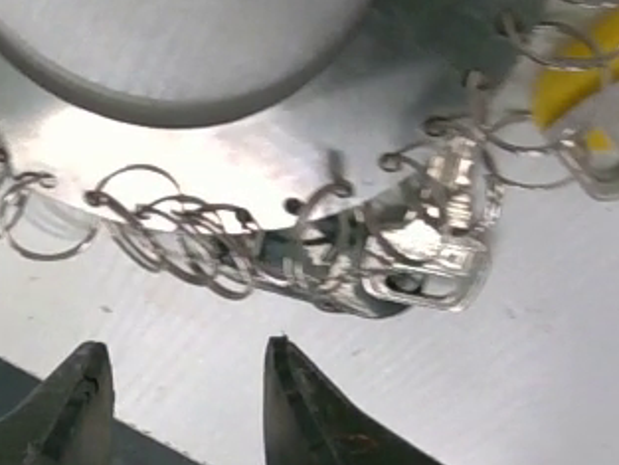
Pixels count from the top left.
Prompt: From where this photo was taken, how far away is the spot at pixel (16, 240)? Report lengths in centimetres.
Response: 20.2

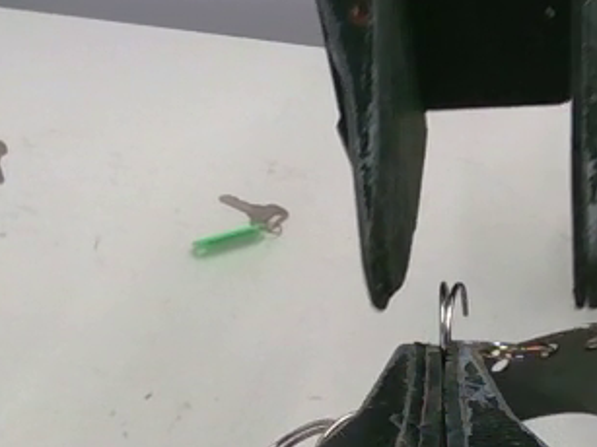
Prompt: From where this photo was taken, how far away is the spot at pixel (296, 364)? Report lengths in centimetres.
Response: 49.1

